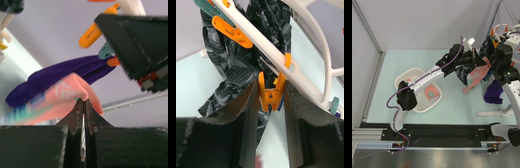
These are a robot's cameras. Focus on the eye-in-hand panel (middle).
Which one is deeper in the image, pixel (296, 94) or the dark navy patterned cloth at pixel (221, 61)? the dark navy patterned cloth at pixel (221, 61)
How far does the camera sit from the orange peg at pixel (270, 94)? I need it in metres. roughly 0.146 metres
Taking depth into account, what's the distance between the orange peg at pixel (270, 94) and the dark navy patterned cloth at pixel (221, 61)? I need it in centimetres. roughly 18.6 centimetres
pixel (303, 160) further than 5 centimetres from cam yes
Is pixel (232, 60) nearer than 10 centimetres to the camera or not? no
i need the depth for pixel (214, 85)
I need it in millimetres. roughly 580 millimetres
